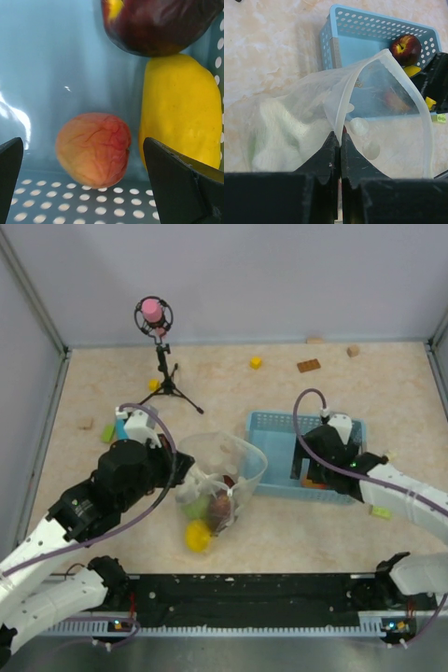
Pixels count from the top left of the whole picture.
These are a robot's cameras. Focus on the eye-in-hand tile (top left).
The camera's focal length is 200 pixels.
[INFO] forward reach from the jaw tips to the dark red apple at (158, 23) (cm): 4.7
[INFO] the orange-peach fruit at (94, 148) from gripper fingertips (cm): 1.1
[INFO] lateral gap from the fingertips to the dark red apple at (158, 23) (cm): 5.0 to the right
